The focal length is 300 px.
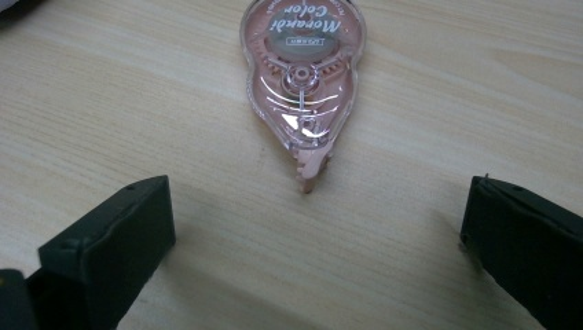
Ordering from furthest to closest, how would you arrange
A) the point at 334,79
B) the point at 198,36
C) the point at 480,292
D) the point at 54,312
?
the point at 198,36 → the point at 334,79 → the point at 480,292 → the point at 54,312

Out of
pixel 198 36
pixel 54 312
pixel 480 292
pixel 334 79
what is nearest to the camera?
pixel 54 312

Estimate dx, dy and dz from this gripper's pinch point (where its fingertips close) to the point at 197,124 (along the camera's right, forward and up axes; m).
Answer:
(-0.046, 0.005, 0.022)

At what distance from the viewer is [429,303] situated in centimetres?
9.1

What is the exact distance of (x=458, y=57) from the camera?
0.13 m

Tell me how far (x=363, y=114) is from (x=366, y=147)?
0.58 inches

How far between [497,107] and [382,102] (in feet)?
0.15

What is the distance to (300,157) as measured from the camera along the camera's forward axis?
9.9 centimetres

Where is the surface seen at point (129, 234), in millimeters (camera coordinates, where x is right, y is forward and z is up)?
(-35, 65, -15)

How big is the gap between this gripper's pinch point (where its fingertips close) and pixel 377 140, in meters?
0.03

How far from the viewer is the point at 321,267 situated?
9.5 cm

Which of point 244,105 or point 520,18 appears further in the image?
point 520,18

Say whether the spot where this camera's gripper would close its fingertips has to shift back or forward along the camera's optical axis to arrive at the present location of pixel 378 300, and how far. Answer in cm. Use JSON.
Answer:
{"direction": "back", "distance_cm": 2.1}

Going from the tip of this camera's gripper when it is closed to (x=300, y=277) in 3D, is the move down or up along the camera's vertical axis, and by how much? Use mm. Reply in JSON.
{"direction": "down", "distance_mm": 29}

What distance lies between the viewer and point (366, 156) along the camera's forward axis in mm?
112

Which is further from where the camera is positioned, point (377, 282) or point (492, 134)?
point (492, 134)

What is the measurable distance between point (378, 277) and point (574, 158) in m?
0.09

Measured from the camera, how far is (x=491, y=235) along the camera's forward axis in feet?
0.24

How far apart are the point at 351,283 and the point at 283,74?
0.08 metres

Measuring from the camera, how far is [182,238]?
9.9 centimetres

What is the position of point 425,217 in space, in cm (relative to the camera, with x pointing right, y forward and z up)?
(4.6, 10.2, -1.8)

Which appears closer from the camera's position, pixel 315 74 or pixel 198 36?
pixel 315 74

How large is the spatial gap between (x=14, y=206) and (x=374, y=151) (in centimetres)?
13.0

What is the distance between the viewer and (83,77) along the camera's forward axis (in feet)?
0.42

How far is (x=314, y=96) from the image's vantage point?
0.357 feet

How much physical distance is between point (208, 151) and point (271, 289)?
0.05 meters

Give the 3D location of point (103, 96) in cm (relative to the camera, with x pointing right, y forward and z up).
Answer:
(-7.8, 12.4, 2.8)
